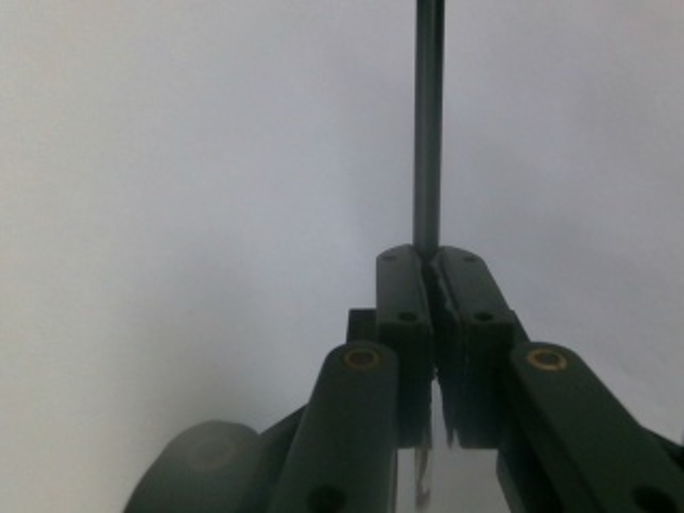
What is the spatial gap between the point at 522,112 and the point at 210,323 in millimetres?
126

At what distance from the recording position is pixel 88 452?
162mm

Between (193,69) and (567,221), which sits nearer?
(567,221)

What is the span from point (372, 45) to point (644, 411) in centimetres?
14.7

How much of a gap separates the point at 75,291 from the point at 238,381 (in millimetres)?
70

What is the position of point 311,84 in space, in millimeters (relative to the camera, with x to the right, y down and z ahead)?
(-11, -62, 168)

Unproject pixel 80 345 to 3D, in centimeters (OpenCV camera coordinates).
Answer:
(-9.0, 3.1, 17.0)

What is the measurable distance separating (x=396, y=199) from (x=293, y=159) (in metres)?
0.039

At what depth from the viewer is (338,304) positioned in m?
0.151

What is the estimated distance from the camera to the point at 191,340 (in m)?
0.161

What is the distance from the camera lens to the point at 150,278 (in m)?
0.168

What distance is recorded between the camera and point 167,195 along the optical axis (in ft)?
0.565

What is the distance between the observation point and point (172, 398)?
15.9 centimetres

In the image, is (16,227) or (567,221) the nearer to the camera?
(567,221)

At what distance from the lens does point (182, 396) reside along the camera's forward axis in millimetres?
158

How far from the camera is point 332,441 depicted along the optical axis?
5.4 centimetres

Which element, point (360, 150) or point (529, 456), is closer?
point (529, 456)
